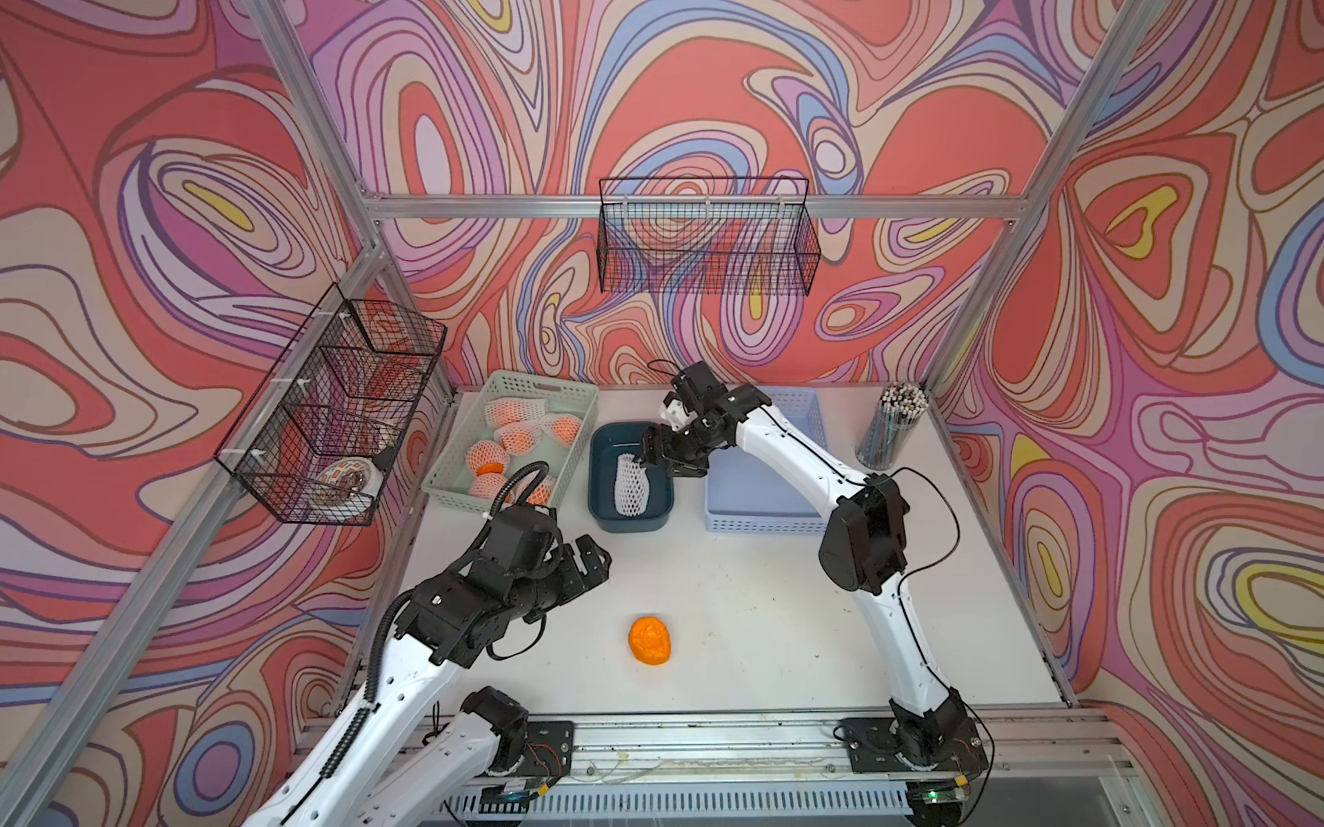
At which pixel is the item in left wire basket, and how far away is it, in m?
(349, 483), 0.715 m
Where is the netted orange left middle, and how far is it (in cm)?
(485, 451), 101.0 cm
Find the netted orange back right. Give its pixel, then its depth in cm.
(563, 427), 107.1 cm
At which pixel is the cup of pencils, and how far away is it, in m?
(900, 405), 0.941 m
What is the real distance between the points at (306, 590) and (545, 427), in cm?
49.9
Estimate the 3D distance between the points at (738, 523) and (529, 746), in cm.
48.6
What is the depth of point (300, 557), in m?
0.77
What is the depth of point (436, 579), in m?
0.50
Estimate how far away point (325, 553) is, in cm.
83.5
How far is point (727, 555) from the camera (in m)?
0.97
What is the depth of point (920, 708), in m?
0.64
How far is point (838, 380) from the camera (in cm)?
125.7
